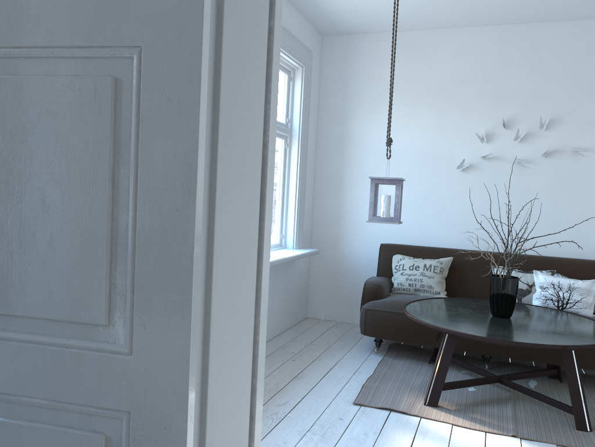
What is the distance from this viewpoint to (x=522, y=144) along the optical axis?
449 centimetres

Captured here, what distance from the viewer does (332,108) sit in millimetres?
5074

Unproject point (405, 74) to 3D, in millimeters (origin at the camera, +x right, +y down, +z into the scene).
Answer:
(1012, -1480, 4810)

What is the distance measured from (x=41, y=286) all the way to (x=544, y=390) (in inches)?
134

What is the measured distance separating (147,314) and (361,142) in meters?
4.20

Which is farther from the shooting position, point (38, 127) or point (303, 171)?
point (303, 171)

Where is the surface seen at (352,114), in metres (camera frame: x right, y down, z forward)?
(0.54, -1.15, 5.00)

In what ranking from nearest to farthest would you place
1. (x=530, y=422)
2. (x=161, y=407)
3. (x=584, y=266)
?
(x=161, y=407) < (x=530, y=422) < (x=584, y=266)

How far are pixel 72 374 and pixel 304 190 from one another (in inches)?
148

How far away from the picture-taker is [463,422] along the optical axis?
9.51 ft

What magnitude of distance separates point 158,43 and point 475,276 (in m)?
3.93

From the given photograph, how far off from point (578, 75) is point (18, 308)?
182 inches

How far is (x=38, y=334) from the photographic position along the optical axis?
1.07m

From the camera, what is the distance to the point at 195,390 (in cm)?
106

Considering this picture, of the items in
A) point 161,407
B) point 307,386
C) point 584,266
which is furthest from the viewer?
point 584,266

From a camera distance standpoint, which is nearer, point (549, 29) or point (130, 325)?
point (130, 325)

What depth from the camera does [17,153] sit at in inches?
41.4

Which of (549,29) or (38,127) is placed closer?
(38,127)

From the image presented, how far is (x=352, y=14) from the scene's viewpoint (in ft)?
14.6

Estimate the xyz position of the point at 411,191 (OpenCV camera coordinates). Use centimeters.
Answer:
(107, -39, 484)

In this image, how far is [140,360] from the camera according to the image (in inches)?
40.3

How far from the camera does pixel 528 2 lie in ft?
13.1

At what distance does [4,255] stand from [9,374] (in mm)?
251
